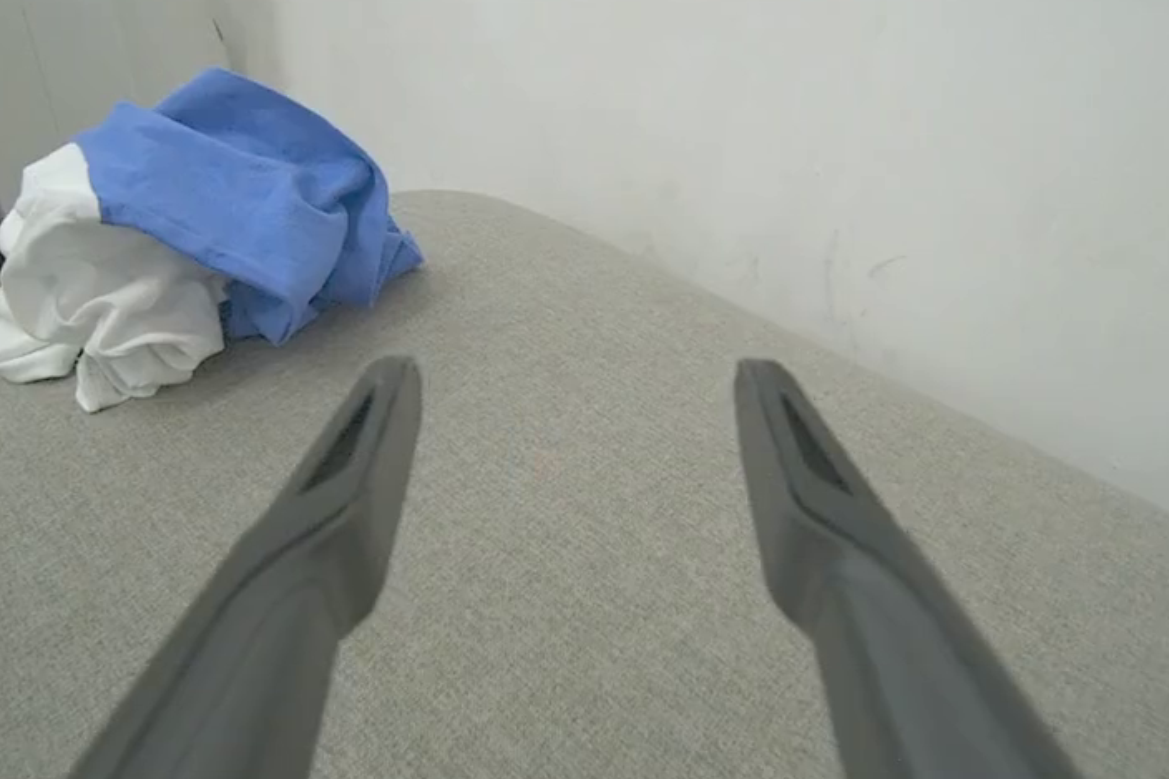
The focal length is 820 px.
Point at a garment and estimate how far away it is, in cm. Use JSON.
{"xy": [200, 225], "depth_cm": 33.2}
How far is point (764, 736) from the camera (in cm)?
22.9
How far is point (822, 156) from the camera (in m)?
0.544
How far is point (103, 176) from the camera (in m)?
0.330
